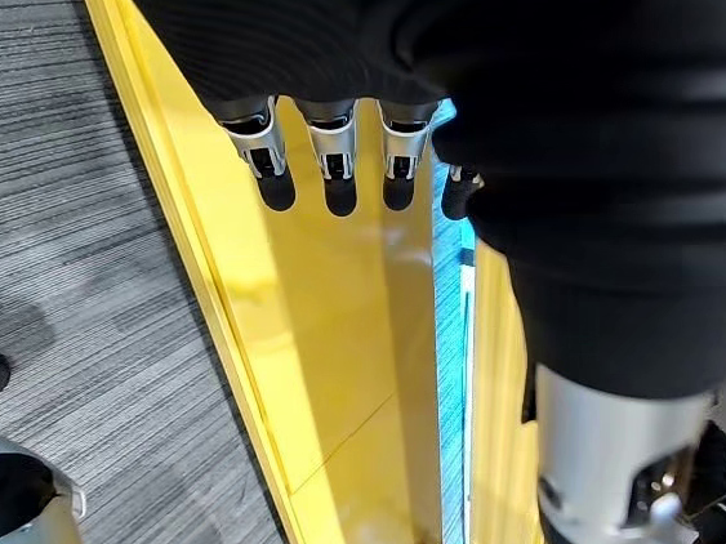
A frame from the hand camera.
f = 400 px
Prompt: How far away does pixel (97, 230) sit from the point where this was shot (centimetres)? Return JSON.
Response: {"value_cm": 51.5}

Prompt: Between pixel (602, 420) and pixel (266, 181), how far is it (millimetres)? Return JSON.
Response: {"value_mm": 139}

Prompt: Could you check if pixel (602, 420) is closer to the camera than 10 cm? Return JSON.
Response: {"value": true}

